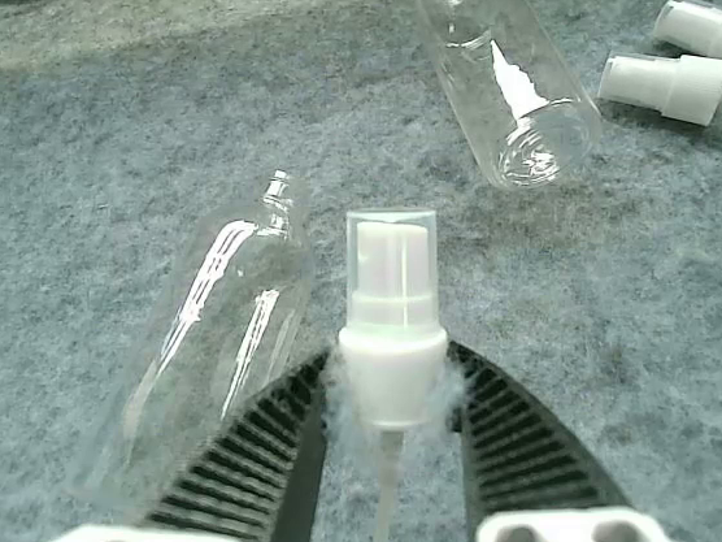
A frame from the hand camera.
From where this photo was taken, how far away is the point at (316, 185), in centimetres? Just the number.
22.5
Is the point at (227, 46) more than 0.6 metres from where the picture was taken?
no
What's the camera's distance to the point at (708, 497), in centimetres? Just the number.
15.8
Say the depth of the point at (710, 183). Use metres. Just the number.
0.207
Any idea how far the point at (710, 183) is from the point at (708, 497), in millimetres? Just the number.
109
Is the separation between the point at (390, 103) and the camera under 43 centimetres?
yes
